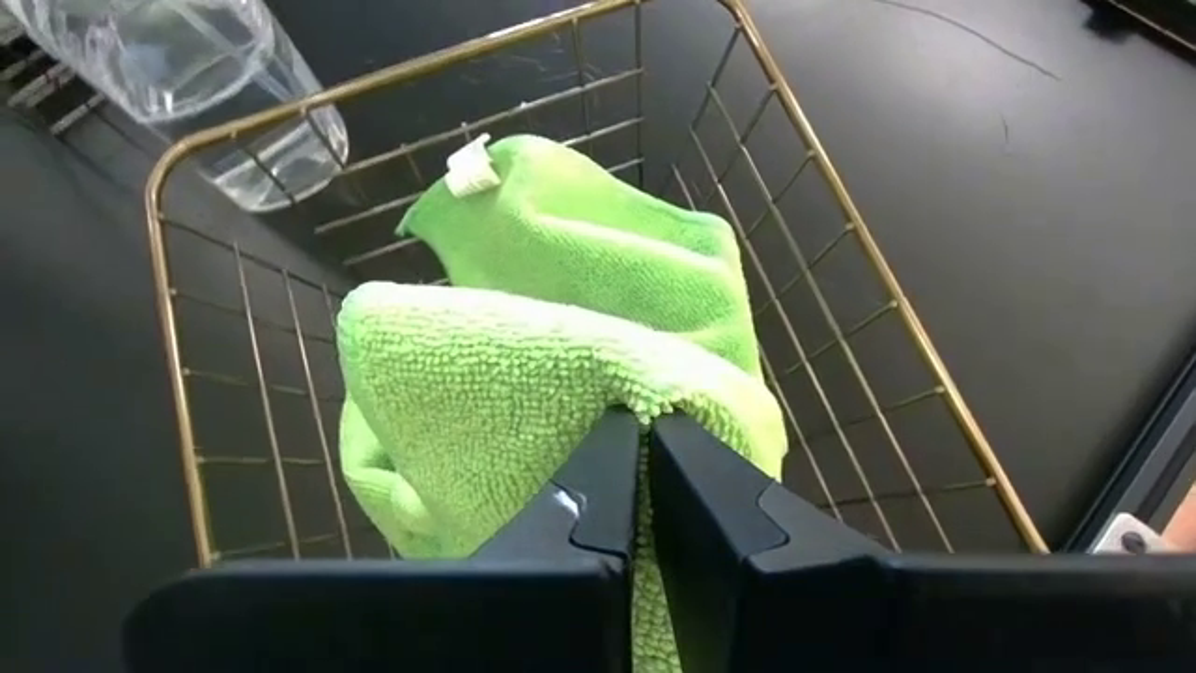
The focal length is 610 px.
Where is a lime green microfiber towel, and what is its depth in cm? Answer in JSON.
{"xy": [567, 240], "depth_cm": 22.2}
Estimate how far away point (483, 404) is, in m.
0.12
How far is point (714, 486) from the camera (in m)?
0.07
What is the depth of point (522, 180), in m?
0.23
